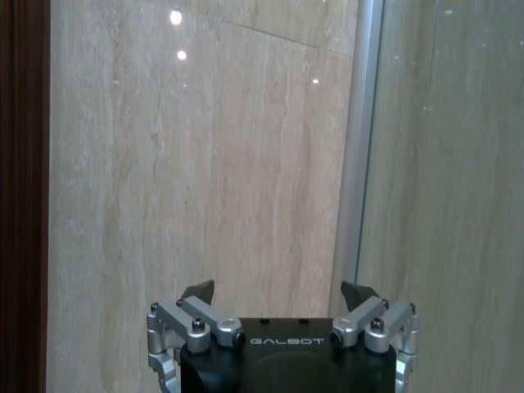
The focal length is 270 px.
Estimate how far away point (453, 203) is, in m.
0.40
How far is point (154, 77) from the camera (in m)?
0.42
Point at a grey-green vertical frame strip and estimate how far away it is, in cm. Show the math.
Pixel: (352, 241)
Edges: (343, 156), (368, 159)
Span in pixels = sqrt((368 - 343)^2 + (159 - 156)^2) = 25 px
Physical span ≈ 5.3 cm
Depth = focal length * physical span / span in pixels = 270 * 5.3 / 25 = 57.2 cm
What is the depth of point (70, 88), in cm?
39.7
